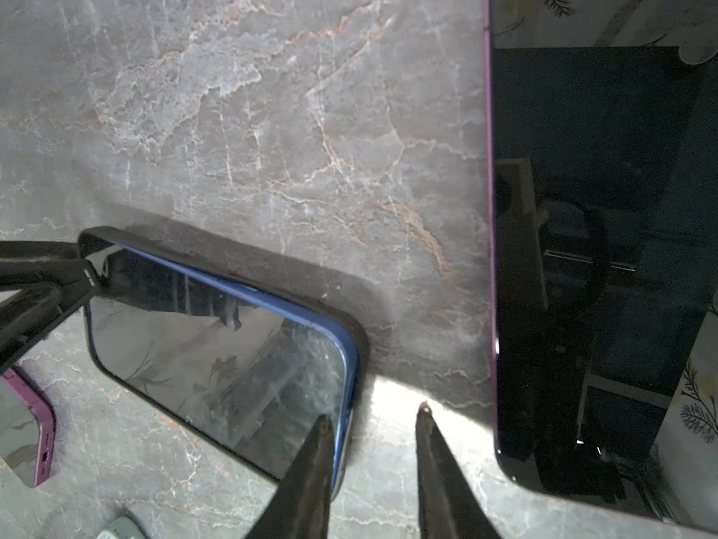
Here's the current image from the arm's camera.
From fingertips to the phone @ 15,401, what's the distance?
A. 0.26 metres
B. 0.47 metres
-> A. 0.26 metres
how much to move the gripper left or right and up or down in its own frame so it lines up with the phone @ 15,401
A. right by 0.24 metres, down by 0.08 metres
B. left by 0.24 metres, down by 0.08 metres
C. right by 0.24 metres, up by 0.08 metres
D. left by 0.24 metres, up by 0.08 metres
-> B. left by 0.24 metres, down by 0.08 metres
